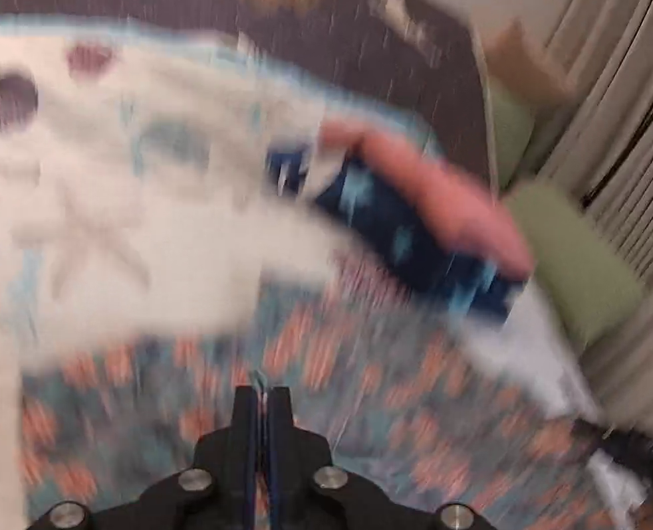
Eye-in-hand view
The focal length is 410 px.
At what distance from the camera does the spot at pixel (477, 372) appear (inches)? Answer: 13.8 in.
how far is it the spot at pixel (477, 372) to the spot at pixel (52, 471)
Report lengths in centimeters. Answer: 34.0 cm.
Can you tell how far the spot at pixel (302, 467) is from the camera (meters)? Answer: 0.081 m.
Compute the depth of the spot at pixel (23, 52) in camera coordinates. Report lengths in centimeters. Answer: 42.6 cm.
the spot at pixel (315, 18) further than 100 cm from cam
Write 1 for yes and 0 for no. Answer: 0
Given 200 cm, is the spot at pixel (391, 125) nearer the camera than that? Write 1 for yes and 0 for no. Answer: 1
